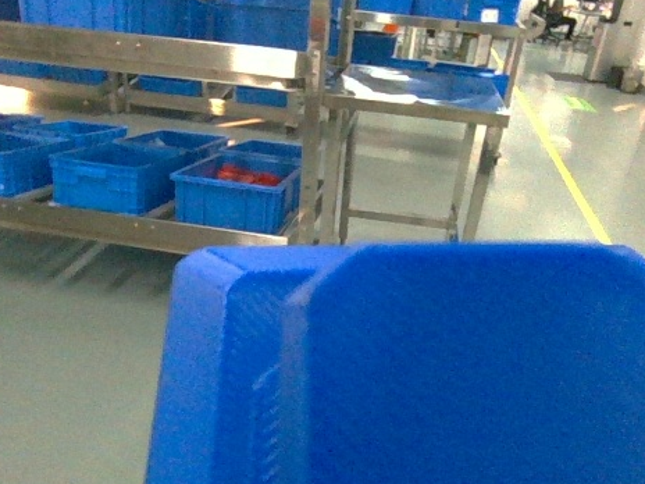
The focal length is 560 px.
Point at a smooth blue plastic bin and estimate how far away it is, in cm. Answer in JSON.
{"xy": [213, 202], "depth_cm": 179.9}
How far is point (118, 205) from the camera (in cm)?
188.9
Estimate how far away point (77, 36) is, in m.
1.55
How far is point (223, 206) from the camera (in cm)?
180.1
